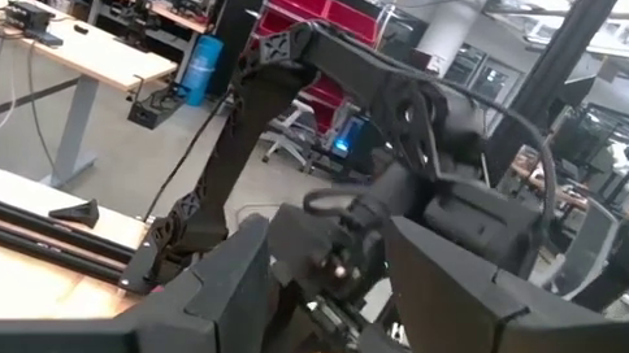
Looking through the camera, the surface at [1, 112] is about 2.5 meters away.
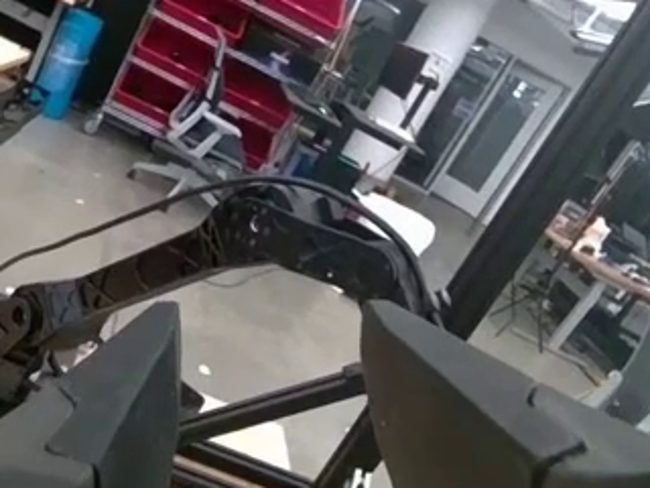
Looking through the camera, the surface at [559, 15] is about 5.5 meters away.
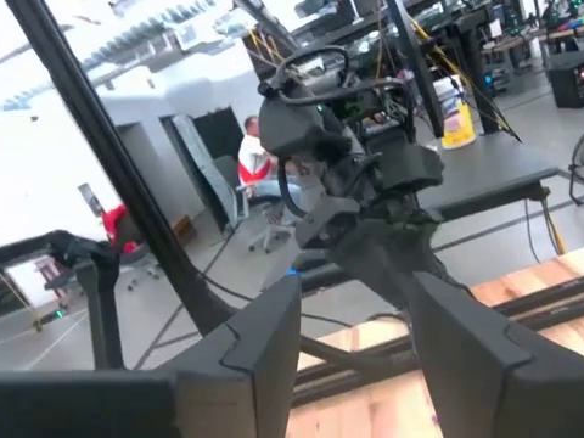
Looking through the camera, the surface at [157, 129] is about 5.7 meters away.
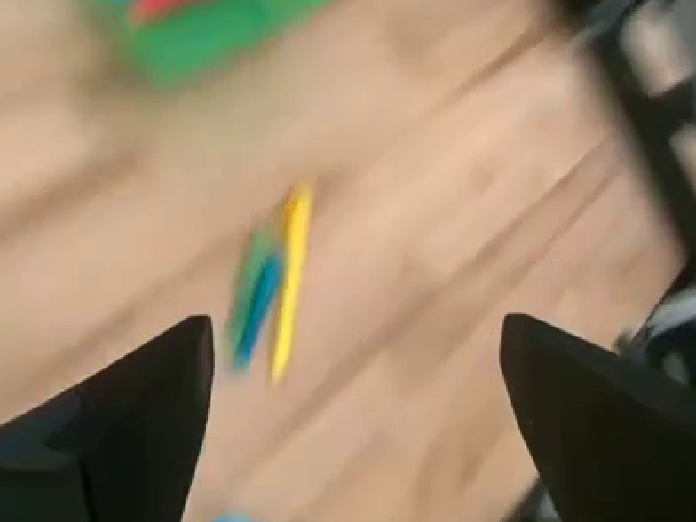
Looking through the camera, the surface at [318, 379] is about 0.4 meters away.
